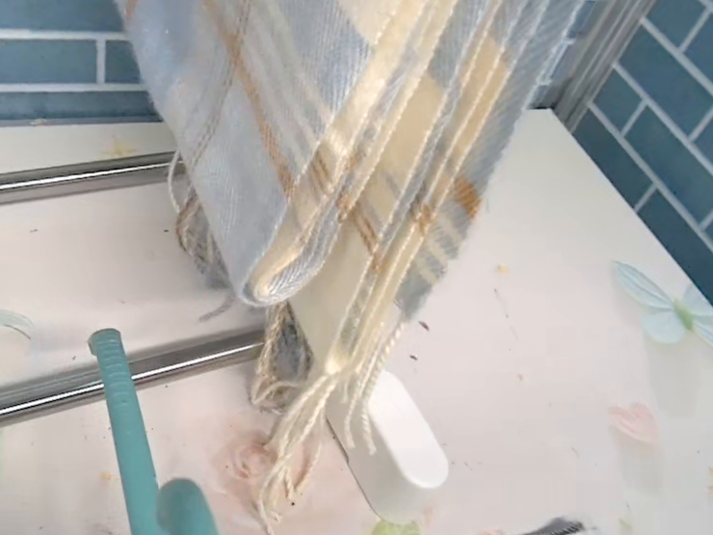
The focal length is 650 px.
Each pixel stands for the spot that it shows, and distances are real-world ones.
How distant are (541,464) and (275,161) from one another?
0.963 ft

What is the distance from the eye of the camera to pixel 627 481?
455 mm

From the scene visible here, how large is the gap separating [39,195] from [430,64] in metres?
0.330

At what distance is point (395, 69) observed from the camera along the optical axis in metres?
0.208

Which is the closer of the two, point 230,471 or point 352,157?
point 352,157

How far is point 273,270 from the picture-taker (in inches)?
10.49

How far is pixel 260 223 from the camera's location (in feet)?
0.841

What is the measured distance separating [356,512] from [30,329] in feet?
0.739

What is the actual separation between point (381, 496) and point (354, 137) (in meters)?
0.217

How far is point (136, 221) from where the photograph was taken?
0.462 meters

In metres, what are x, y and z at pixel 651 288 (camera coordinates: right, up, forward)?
(0.246, -0.025, 0.612)

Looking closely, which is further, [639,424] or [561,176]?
[561,176]

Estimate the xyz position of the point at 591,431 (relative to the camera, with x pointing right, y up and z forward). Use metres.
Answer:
(0.160, -0.112, 0.475)

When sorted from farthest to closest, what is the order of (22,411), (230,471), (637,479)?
(637,479), (230,471), (22,411)

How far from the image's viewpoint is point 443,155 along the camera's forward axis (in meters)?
0.235

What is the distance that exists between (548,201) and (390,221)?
1.410 feet

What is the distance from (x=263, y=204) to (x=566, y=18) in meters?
0.113

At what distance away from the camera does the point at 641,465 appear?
1.541ft

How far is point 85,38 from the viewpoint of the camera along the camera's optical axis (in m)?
0.506

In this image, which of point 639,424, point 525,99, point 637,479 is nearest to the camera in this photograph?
point 525,99

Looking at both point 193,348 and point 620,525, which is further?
point 620,525

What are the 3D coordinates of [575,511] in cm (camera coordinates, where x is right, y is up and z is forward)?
(13.7, -14.8, 42.2)

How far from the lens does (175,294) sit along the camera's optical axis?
1.410 feet
